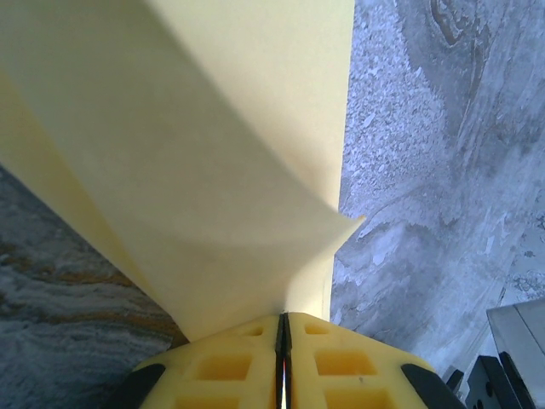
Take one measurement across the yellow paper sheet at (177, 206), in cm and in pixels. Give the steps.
Physical span ≈ 5.4 cm
Opposite edges: (177, 25), (177, 322)
Apparent span = 322 - 25 = 297 px
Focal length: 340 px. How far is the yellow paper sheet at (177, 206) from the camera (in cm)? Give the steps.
Distance from the camera = focal length × physical span / apparent span = 340 × 5.4 / 297 = 6.2 cm
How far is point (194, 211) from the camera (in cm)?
6.2
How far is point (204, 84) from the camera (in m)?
0.056
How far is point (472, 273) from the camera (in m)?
0.293
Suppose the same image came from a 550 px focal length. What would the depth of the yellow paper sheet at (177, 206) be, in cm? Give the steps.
Distance from the camera = focal length × physical span / apparent span = 550 × 5.4 / 297 = 10.0 cm
